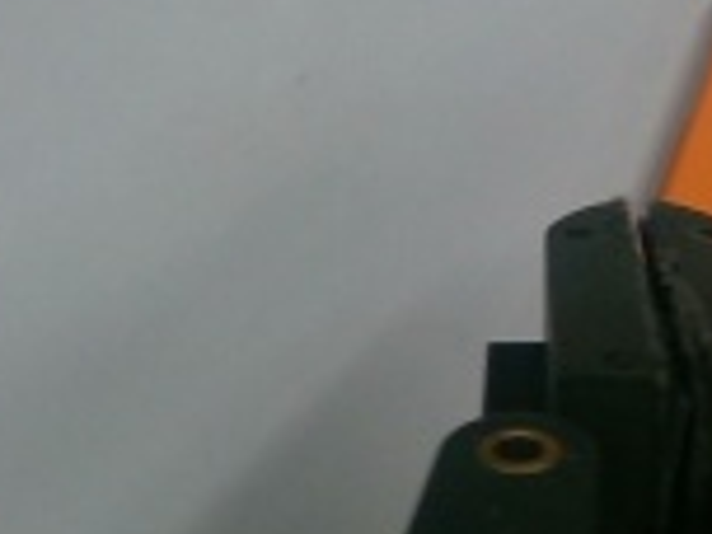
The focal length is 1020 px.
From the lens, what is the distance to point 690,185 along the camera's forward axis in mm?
161

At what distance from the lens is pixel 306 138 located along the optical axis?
183mm

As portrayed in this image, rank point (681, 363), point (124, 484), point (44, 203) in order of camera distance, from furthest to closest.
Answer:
point (44, 203) > point (124, 484) > point (681, 363)

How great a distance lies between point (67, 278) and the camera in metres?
0.172

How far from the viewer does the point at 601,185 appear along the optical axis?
0.575 ft

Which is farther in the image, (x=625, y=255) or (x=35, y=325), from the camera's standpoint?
(x=35, y=325)

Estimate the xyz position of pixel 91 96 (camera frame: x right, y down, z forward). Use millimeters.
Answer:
(-45, -30, 190)

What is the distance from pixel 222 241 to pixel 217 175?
0.013 metres

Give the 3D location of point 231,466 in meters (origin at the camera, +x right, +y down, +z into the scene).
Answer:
(-0.017, 0.029, 0.156)

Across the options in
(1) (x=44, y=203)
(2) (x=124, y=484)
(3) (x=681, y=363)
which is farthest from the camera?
(1) (x=44, y=203)

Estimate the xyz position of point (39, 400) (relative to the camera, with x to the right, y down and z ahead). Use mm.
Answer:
(-45, 20, 163)

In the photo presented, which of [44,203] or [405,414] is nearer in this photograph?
[405,414]

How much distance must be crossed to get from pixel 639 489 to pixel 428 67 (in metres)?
0.125

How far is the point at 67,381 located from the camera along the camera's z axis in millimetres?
164

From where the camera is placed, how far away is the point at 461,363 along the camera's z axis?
16.0 centimetres

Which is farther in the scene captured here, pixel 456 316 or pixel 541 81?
pixel 541 81

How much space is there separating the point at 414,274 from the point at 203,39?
0.063 meters

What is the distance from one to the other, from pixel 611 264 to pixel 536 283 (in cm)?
7.4

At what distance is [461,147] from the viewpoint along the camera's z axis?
0.592 feet

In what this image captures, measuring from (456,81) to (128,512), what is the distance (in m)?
0.092

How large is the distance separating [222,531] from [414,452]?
0.029m

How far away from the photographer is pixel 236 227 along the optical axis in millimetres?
175

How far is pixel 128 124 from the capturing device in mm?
187
